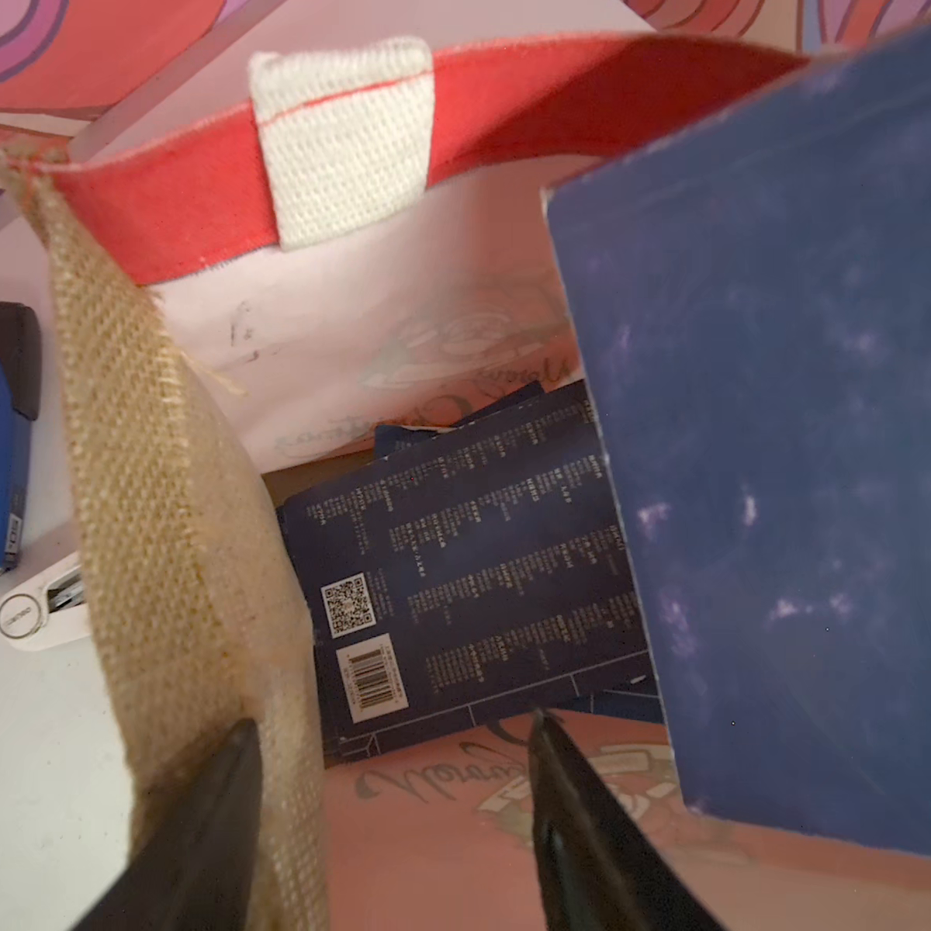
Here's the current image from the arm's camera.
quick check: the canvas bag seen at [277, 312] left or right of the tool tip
Easy: left.

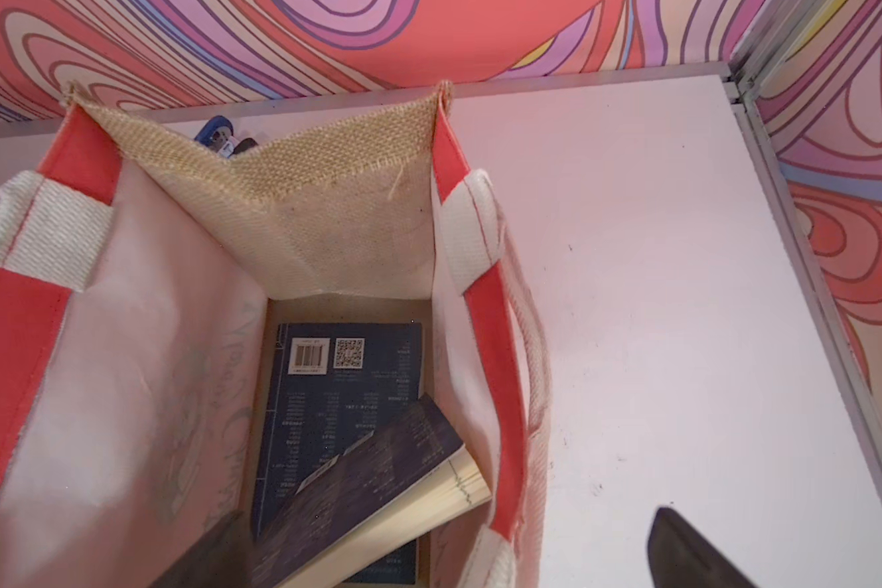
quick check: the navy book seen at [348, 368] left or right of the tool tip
Easy: left.

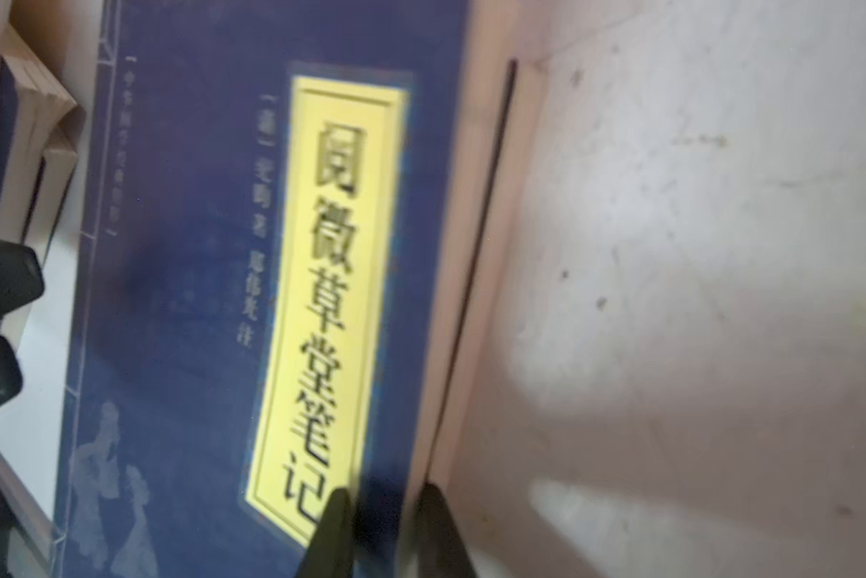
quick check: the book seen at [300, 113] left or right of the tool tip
Easy: left.

